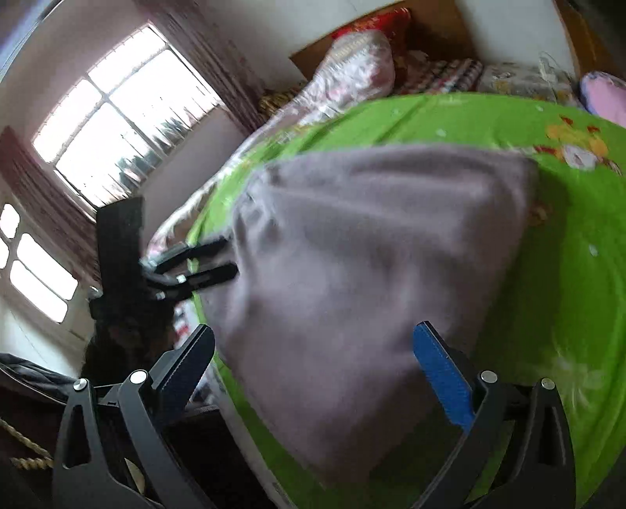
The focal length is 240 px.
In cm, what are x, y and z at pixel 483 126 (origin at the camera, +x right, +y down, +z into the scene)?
(20.9, -16.6, 20.9)

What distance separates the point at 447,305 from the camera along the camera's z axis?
0.102 metres

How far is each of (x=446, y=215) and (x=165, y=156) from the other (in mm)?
2386

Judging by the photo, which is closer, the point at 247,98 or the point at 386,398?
the point at 386,398

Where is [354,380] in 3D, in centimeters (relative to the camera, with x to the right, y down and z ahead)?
(1.9, 5.6, 10.3)

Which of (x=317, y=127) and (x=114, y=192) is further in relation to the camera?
(x=114, y=192)

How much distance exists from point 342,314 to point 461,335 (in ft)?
0.215

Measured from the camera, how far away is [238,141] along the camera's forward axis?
2.079 metres

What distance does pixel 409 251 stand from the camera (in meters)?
0.125

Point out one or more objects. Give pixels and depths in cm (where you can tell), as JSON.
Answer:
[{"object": "pants", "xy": [372, 255], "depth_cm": 14.0}, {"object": "window", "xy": [117, 137]}]

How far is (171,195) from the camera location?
6.124 ft

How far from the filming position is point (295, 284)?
16.5 centimetres

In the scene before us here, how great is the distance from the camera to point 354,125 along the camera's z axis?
0.394 m

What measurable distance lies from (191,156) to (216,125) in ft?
1.263

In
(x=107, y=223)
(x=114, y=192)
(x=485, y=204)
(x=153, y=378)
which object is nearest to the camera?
(x=153, y=378)

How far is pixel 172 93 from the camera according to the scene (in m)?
1.583

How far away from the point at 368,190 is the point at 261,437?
0.673 feet

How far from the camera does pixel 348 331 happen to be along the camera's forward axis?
12.3cm
